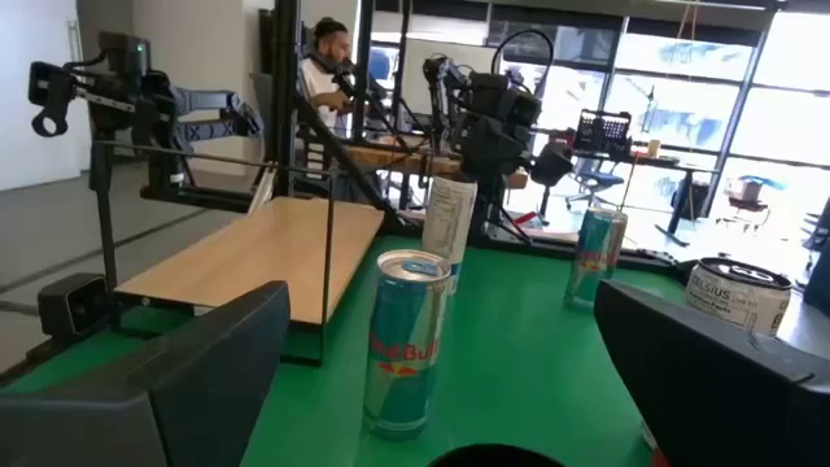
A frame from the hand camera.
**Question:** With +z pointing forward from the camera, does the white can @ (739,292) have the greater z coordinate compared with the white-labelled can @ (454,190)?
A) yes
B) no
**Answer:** B) no

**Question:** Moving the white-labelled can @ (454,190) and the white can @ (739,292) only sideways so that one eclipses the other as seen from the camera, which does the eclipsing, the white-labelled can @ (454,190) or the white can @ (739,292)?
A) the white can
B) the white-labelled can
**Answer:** A) the white can

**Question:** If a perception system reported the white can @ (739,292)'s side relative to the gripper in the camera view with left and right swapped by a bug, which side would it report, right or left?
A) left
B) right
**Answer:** A) left

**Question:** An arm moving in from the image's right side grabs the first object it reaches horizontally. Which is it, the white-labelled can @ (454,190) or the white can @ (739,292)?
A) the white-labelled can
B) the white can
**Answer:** B) the white can

